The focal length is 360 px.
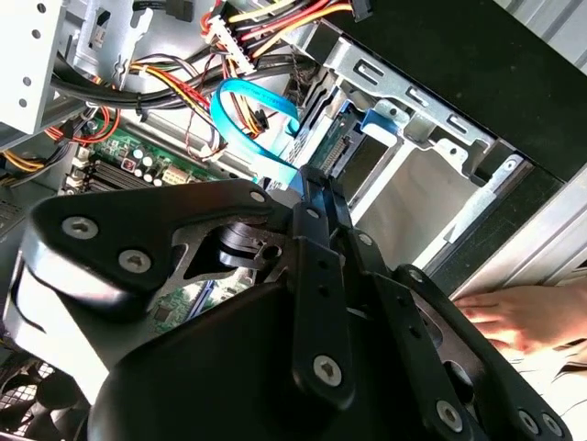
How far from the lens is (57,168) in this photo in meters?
0.332

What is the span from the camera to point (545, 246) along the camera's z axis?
0.390m

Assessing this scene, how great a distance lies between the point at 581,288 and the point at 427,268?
0.349 metres

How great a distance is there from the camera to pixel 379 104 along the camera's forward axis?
0.158 metres

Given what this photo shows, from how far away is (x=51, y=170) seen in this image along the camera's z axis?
1.092ft

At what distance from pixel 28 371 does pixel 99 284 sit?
35.8cm

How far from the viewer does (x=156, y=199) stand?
0.295ft

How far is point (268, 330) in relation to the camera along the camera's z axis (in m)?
0.077

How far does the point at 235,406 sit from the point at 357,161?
0.455ft

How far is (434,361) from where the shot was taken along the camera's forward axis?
78 millimetres

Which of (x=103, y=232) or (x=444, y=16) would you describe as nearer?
(x=103, y=232)

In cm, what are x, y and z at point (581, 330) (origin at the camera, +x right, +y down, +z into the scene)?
(32.3, 12.5, 40.0)

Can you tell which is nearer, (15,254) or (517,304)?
(15,254)

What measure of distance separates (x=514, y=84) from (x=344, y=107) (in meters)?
0.070

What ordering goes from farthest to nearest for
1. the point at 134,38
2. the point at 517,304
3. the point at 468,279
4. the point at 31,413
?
1. the point at 517,304
2. the point at 31,413
3. the point at 134,38
4. the point at 468,279

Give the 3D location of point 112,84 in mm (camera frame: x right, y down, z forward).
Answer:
(-124, -92, 249)

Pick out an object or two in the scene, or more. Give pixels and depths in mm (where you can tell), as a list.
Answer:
- disk (319, 138): 178 mm
- flat blue cable (221, 112)

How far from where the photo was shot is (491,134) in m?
0.157
